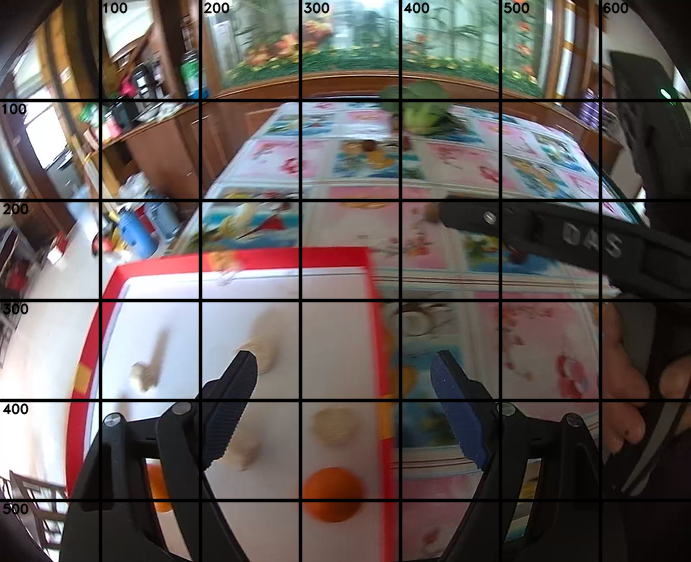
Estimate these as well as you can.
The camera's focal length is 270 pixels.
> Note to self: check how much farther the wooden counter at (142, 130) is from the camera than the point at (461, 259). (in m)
0.677 metres
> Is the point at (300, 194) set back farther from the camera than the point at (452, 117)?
no
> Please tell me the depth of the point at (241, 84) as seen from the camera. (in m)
0.974 metres
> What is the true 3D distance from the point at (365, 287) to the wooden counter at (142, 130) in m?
1.511 metres
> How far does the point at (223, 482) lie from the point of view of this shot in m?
0.123 metres
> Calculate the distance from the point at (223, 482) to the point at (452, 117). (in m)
0.556 metres
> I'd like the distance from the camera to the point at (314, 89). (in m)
0.973 metres
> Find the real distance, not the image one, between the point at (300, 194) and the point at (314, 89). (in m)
1.038 metres
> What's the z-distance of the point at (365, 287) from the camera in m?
0.208 metres
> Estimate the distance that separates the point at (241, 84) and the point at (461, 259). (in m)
1.370 metres
